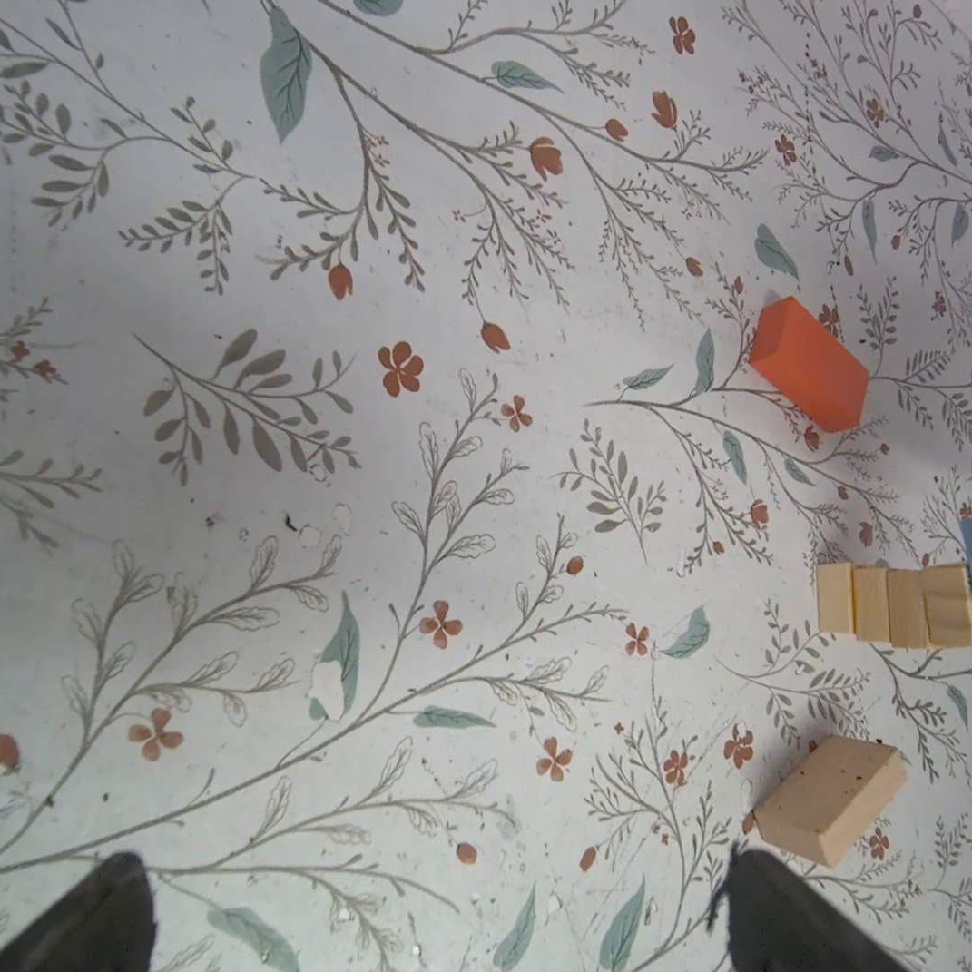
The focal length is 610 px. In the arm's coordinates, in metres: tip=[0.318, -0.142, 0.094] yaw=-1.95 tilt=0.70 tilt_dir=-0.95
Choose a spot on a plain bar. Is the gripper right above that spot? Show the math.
Plain bar: pixel (830, 801)
Where the gripper would land: (310, 760)
Gap right in the image ~ 0.202 m
Gap up in the image ~ -0.031 m
Image right, in the arm's axes = (cos(yaw), sin(yaw)) = (cos(-1.95), sin(-1.95)) = (-0.370, -0.929)
Image up, in the arm's axes = (-sin(yaw), cos(yaw)) = (0.929, -0.370)
Move = gap right * image right + gap up * image up = 0.202 * (-0.370, -0.929) + (-0.031) * (0.929, -0.370) = (-0.104, -0.176) m
Goal = tip + move = (0.318, -0.142) + (-0.104, -0.176) = (0.214, -0.318) m
Length of the move = sqrt((-0.104)**2 + (-0.176)**2) = 0.204 m
Lined up (within 0.02 m)? 0.204 >= 0.02, so no
